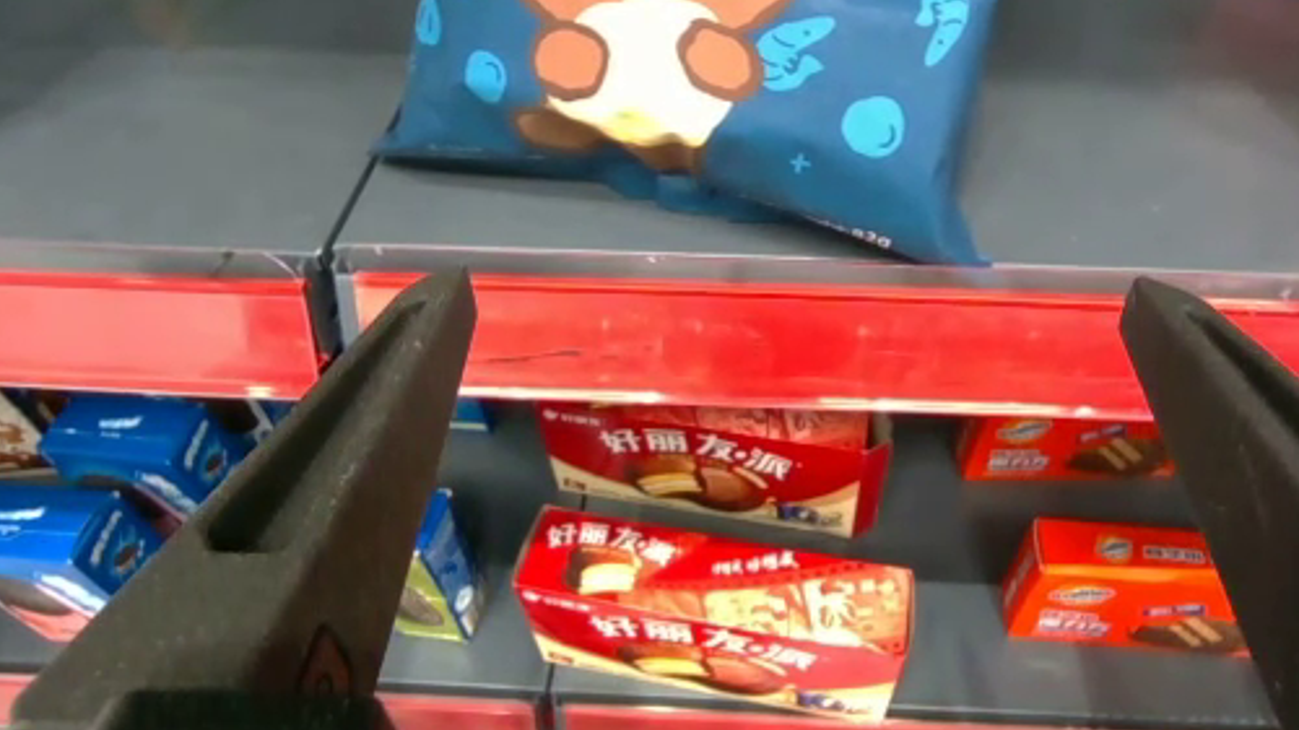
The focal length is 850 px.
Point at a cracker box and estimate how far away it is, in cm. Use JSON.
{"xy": [762, 624], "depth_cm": 47.9}
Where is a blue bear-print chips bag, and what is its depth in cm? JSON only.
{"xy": [705, 24], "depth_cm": 20.9}
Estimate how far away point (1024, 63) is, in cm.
32.6
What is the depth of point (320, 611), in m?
0.07
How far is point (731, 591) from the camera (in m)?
0.48
